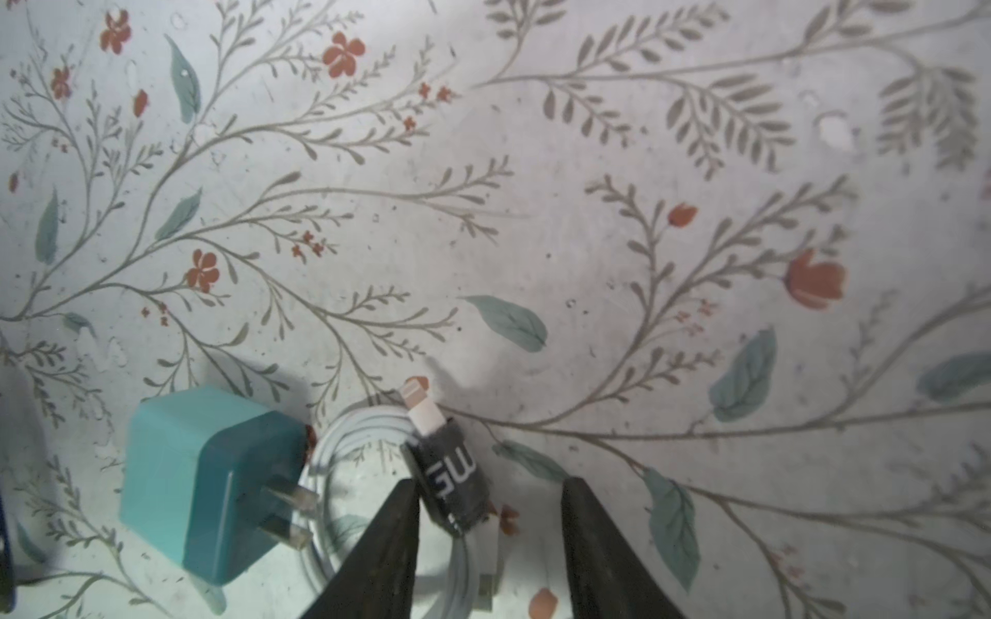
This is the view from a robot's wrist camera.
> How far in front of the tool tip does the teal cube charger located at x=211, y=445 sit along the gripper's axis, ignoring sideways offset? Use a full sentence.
The along-axis distance from the fingertips to the teal cube charger located at x=211, y=445 works out to 0.8 cm.
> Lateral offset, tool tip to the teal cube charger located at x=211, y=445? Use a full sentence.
The TCP must translate sideways to align with the teal cube charger located at x=211, y=445, by 8.0 cm left.
